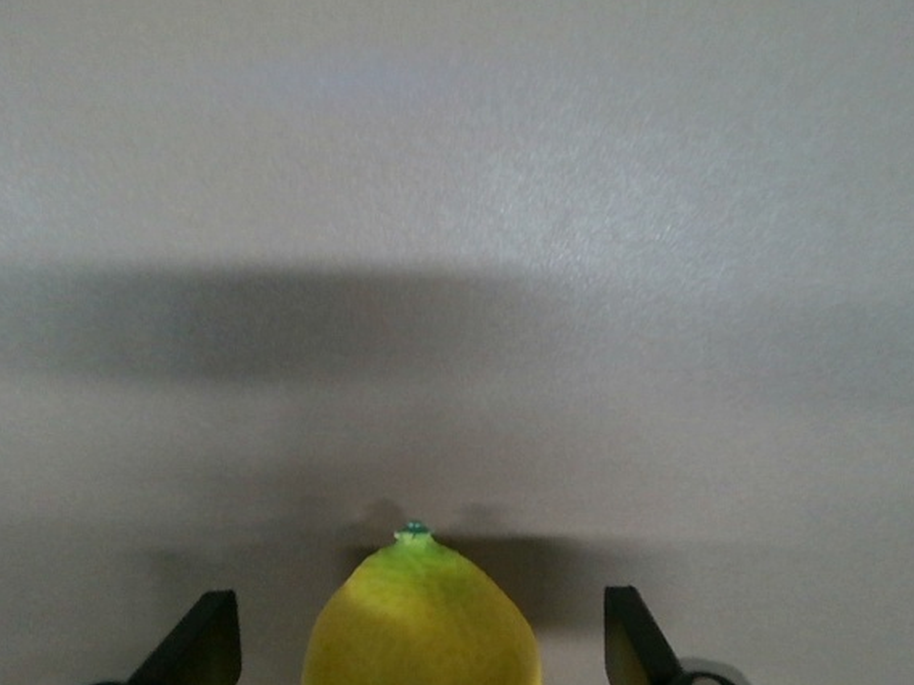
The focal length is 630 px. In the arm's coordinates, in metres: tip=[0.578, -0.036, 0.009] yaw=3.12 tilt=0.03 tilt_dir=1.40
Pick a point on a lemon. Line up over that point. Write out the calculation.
Lemon: pixel (419, 664)
Spot straight below the gripper: (423, 597)
Offset right in the picture ≈ 0.001 m
Offset up in the picture ≈ 0.003 m
Picture right, in the arm's axes = (cos(yaw), sin(yaw)) = (cos(3.12), sin(3.12)) = (-1.000, 0.022)
Picture up, in the arm's axes = (-sin(yaw), cos(yaw)) = (-0.022, -1.000)
Move = offset right × picture right + offset up × picture up = 0.001 × (-1.000, 0.022) + 0.003 × (-0.022, -1.000) = (-0.001, -0.003) m
Goal = tip + move = (0.578, -0.036) + (-0.001, -0.003) = (0.577, -0.039) m
Length of the move = √((-0.001)² + (-0.003)²) = 0.003 m
Lined up before the move (within 0.02 m)? 0.003 < 0.02, so yes
